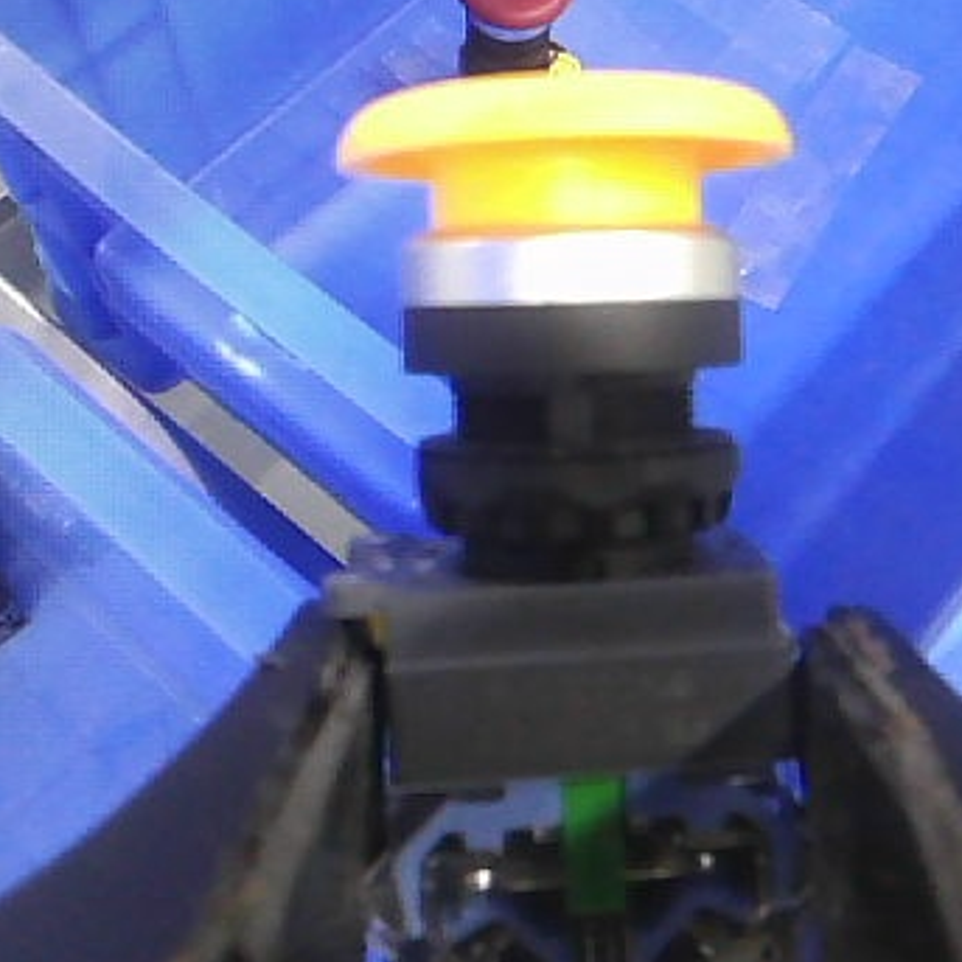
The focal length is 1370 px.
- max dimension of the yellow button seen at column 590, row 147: 3.6 centimetres
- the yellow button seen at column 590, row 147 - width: 1.1 centimetres
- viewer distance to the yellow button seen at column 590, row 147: 10.5 centimetres
